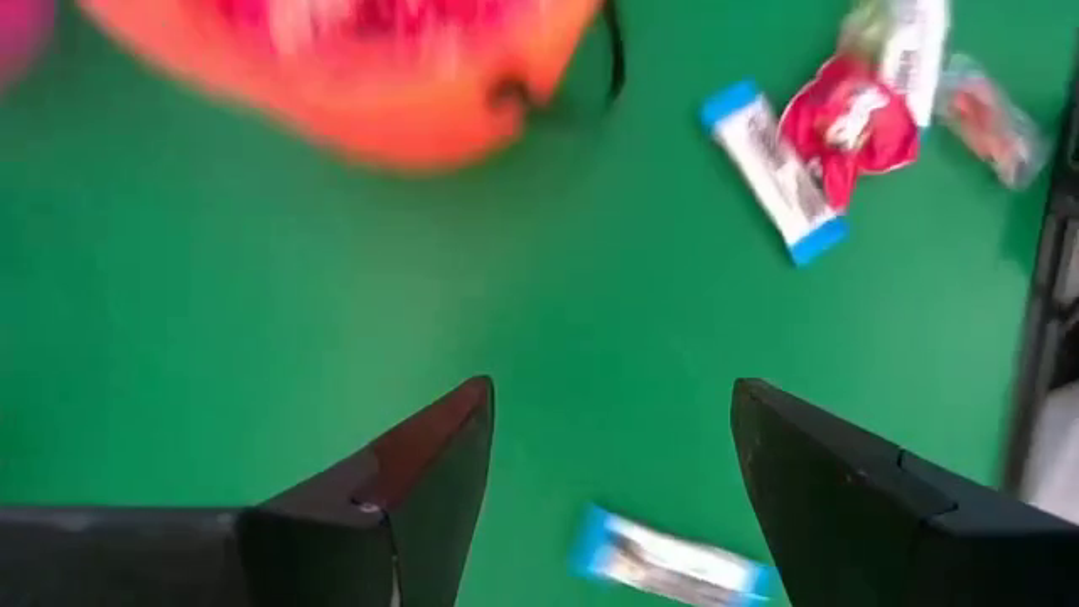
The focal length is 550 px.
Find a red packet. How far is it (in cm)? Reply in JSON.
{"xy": [848, 127], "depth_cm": 26.0}
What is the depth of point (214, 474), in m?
0.260
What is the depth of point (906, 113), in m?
0.277
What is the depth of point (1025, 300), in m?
0.295
